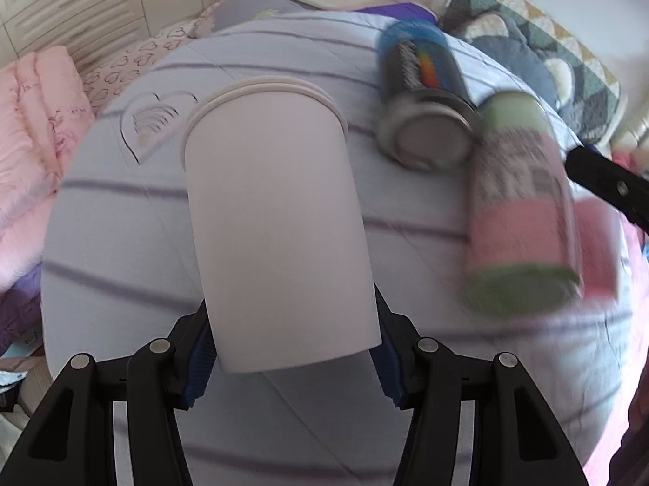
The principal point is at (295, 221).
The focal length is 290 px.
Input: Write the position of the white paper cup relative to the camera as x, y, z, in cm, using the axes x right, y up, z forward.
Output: [-0.4, -0.3, 8.0]
